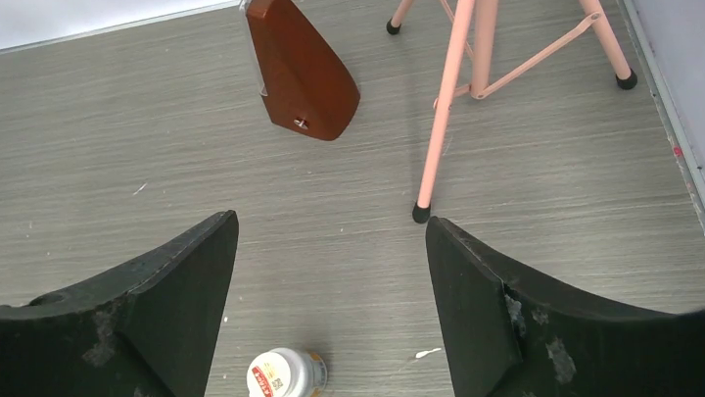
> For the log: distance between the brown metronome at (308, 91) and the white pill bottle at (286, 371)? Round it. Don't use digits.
Twenty-nine centimetres.
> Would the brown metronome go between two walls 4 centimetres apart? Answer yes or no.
No.
